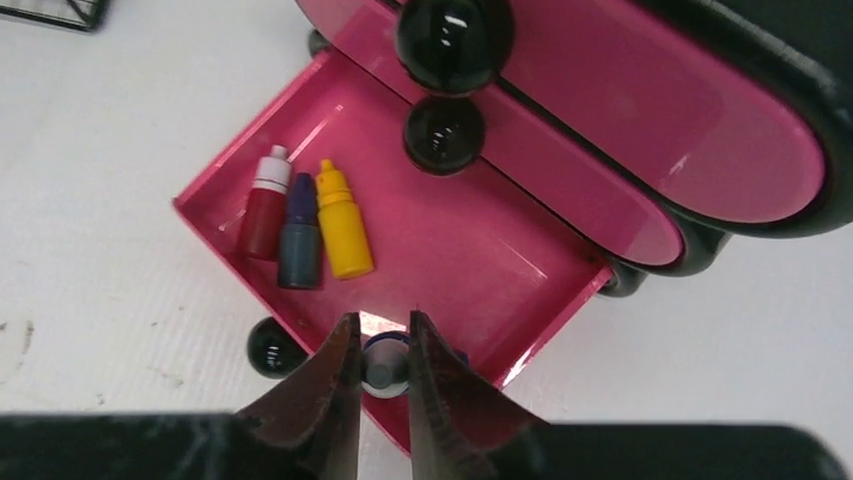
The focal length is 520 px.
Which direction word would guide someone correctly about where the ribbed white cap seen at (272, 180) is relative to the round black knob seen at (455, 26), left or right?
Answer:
left
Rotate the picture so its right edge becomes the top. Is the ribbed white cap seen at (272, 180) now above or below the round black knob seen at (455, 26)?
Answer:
below
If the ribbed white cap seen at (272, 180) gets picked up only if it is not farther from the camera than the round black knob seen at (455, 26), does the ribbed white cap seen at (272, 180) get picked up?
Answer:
no
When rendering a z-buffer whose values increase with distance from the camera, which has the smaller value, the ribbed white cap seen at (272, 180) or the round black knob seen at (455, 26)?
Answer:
the round black knob
